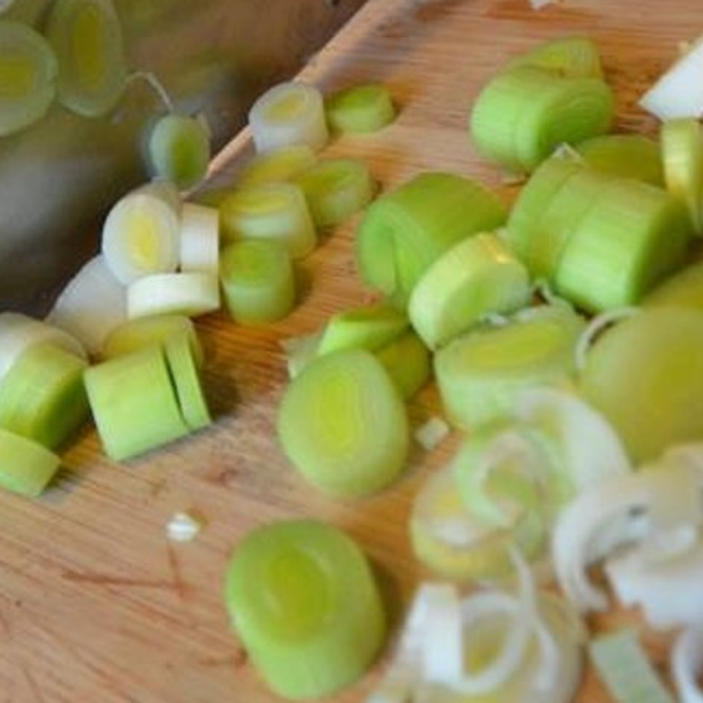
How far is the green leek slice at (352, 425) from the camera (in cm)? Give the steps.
Opposite edges: (345, 350), (345, 501)
Actual size ≈ 2.1 cm
Size in the image = 501 − 350 = 151 px
Focal length ≈ 1440 px
Depth = focal length × actual size ÷ size in the image = 1440 × 2.1 ÷ 151 = 20.0 cm
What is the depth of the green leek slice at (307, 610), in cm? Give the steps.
Opposite edges: (307, 519), (307, 701)
Actual size ≈ 2.3 cm
Size in the image = 701 − 519 = 182 px
Depth = focal length × actual size ÷ size in the image = 1440 × 2.3 ÷ 182 = 18.2 cm
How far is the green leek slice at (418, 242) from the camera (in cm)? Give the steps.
Opposite edges: (365, 283), (485, 186)
Actual size ≈ 2.4 cm
Size in the image = √((485 − 365)² + (283 − 186)²) = 154 px
Depth = focal length × actual size ÷ size in the image = 1440 × 2.4 ÷ 154 = 22.4 cm
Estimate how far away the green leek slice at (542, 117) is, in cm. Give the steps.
Opposite edges: (468, 120), (615, 119)
Actual size ≈ 2.5 cm
Size in the image = √((615 − 468)² + (120 − 119)²) = 147 px
Depth = focal length × actual size ÷ size in the image = 1440 × 2.5 ÷ 147 = 24.5 cm
